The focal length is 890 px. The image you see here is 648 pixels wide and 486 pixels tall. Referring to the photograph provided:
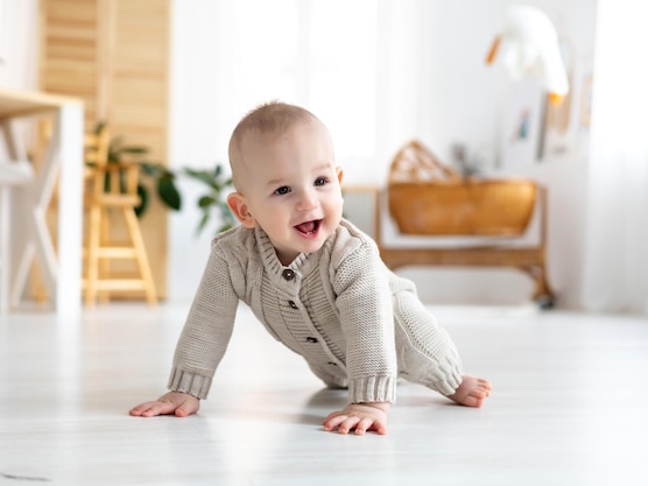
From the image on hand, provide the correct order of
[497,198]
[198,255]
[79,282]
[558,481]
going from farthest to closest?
[198,255] > [497,198] > [79,282] > [558,481]

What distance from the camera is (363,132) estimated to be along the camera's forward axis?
18.2 ft

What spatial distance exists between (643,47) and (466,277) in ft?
6.43

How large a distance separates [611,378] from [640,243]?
2.47 meters

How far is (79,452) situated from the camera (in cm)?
104

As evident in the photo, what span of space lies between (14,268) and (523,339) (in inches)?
121

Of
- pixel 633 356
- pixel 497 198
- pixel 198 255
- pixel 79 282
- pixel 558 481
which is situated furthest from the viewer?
pixel 198 255

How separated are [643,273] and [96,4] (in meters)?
3.36

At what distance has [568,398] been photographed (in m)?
1.57

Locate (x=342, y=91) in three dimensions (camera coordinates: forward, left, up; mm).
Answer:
(5537, -112, 938)

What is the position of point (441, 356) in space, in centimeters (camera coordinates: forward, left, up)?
(143, -19, -18)

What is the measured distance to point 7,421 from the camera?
126 centimetres

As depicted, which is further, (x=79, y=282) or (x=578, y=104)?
(x=578, y=104)

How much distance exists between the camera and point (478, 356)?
91.2 inches

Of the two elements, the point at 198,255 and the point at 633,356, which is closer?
the point at 633,356

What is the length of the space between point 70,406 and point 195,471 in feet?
1.69

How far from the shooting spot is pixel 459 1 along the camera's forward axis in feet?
18.3

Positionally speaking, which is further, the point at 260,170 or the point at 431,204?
the point at 431,204

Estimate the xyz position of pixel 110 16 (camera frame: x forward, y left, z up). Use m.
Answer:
(5.23, 1.26, 1.33)

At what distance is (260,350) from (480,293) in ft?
11.2

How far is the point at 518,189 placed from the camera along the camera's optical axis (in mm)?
4454

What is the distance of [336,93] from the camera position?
5.53 m

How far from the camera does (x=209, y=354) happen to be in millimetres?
1348
